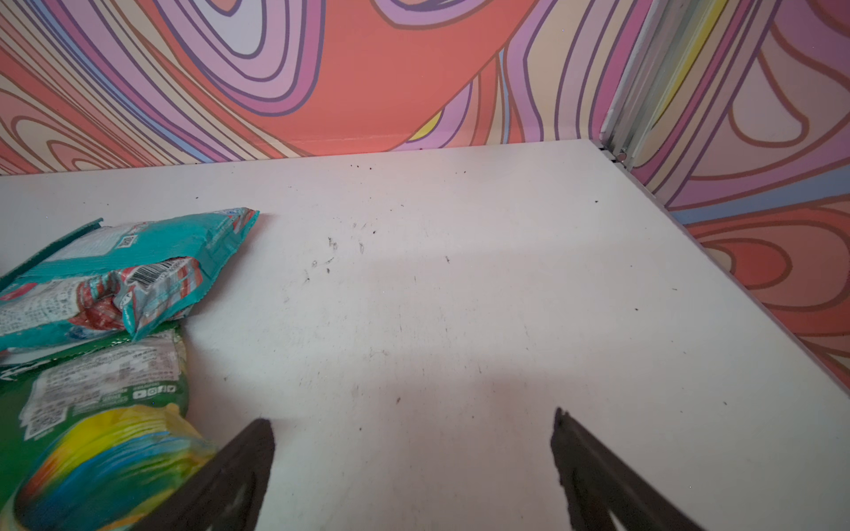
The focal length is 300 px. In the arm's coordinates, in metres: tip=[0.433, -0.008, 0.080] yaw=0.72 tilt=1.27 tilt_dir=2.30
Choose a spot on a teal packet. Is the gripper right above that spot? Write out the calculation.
Teal packet: at (115, 275)
Going straight down, the gripper lands at: (410, 487)
Error right in the picture ~ -0.178 m
Error up in the picture ~ 0.096 m
Picture right, in the arm's axes = (cos(yaw), sin(yaw)) = (cos(0.72), sin(0.72)) = (0.752, 0.659)
Picture up, in the arm's axes = (-sin(yaw), cos(yaw)) = (-0.659, 0.752)
Move = error right * picture right + error up * picture up = -0.178 * (0.752, 0.659) + 0.096 * (-0.659, 0.752) = (-0.197, -0.045) m
Target = tip + move = (0.433, -0.008) + (-0.197, -0.045) = (0.236, -0.053) m
Length of the move = sqrt((-0.197)**2 + (-0.045)**2) = 0.202 m
Lined up (within 0.02 m)? 0.202 >= 0.02, so no
